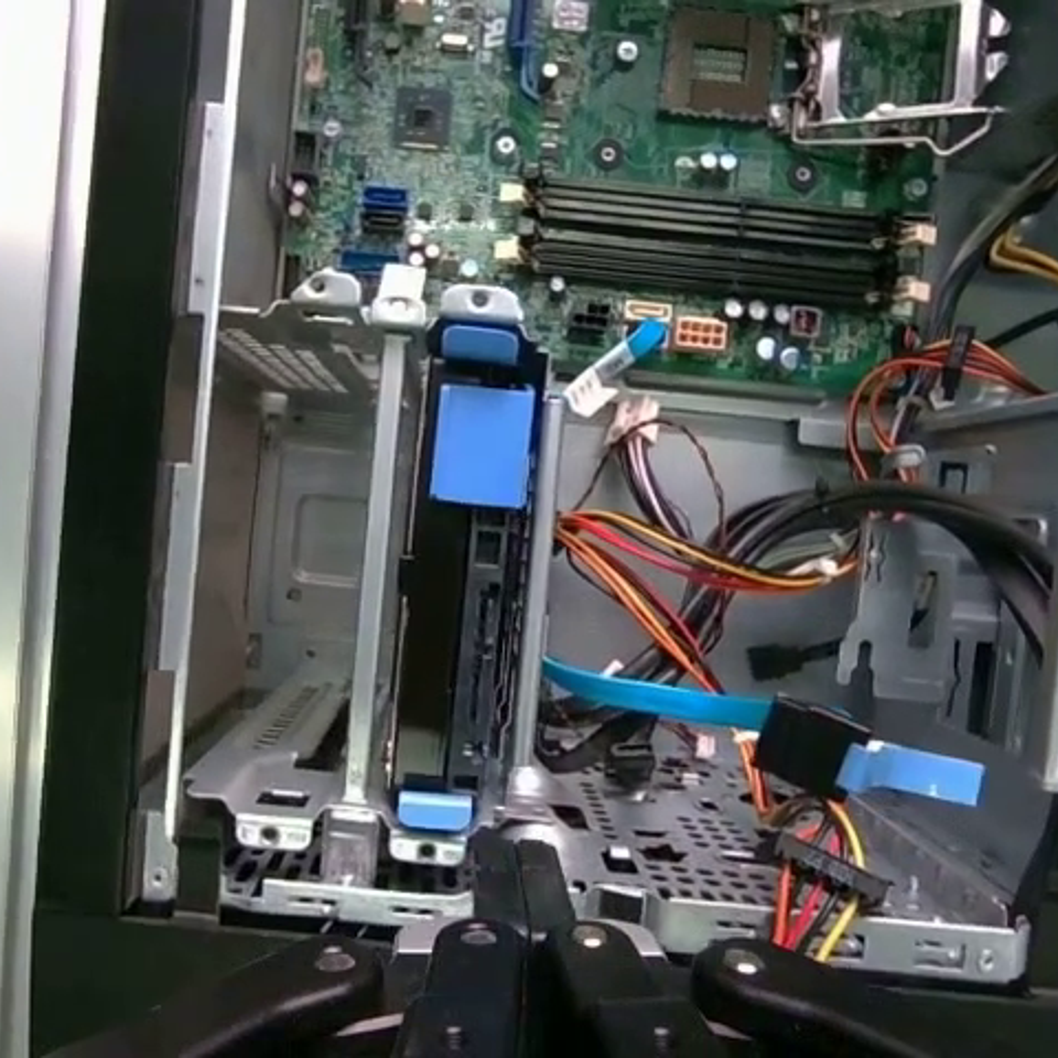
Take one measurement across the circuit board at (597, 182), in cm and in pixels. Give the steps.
Physical size ≈ 24.3 cm
Edges: (295, 161), (928, 205)
Apparent size = √((928 − 295)² + (205 − 161)²) = 635 px
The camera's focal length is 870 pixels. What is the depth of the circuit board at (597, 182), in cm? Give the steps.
Distance from the camera = focal length × physical size ÷ apparent size = 870 × 24.3 ÷ 635 = 33.3 cm
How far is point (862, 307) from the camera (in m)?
0.332
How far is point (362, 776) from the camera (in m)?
0.202
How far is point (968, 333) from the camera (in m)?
0.301
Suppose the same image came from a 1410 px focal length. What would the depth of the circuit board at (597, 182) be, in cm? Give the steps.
Distance from the camera = focal length × physical size ÷ apparent size = 1410 × 24.3 ÷ 635 = 54.0 cm
